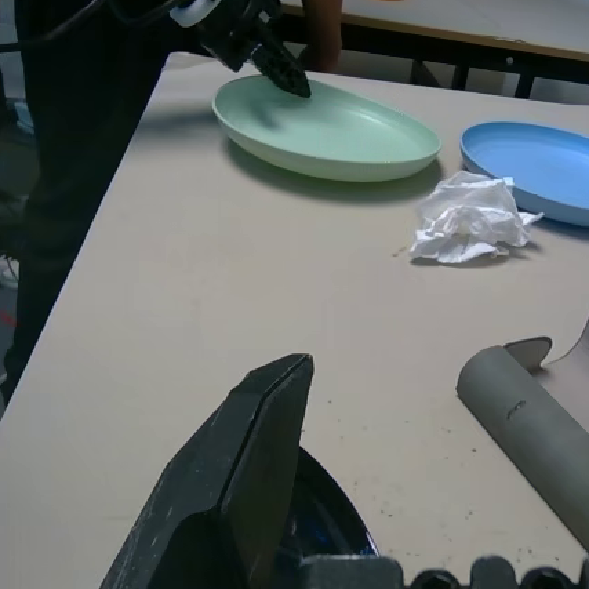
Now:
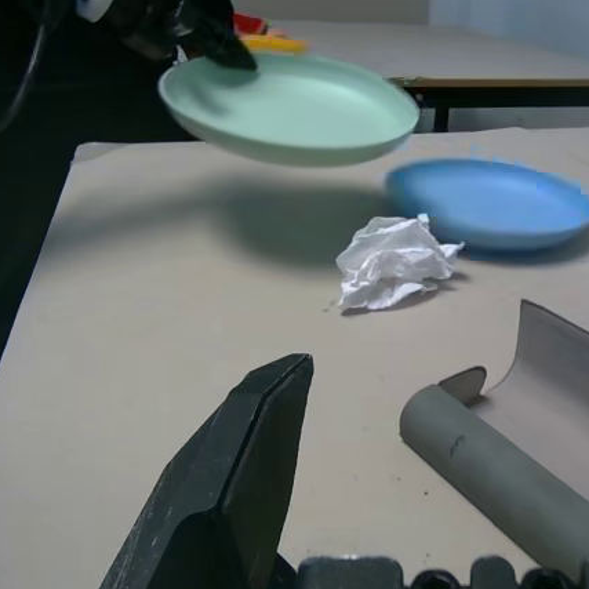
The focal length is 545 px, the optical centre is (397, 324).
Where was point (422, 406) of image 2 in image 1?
[484, 365]
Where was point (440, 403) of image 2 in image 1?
[503, 365]
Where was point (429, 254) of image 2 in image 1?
[509, 218]
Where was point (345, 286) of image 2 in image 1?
[420, 233]
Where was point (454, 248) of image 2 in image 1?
[531, 218]
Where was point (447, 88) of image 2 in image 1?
[538, 56]
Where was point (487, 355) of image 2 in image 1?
[556, 325]
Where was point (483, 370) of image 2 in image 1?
[549, 341]
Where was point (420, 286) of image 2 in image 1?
[492, 248]
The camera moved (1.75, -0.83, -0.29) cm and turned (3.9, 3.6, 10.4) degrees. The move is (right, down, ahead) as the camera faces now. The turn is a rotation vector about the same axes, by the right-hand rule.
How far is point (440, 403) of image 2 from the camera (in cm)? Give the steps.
Match in image 1: (503, 365)
Lens distortion: small
Without the rotation = (503, 365) rotated by (-3.9, -3.6, -10.4) degrees = (478, 385)
Parallax in x = 478 − 440 = 38 px
Pixels from centre = 478 − 397 = 81 px
Depth = (focal length × move right − pixels from centre × move ahead) ÷ parallax = (545 × 1.75 − 81 × (-0.29)) ÷ 38 = (953.75 − (-23.49)) ÷ 38 = 977.24 ÷ 38 = 25.7 cm
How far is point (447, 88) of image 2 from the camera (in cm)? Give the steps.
Match in image 1: (538, 56)
Lens distortion: small
Without the rotation = (538, 56) rotated by (-3.9, -3.6, -10.4) degrees = (453, 86)
Parallax in x = 453 − 447 = 6 px, too small to triangulate
Depth ≈ 124.7 cm
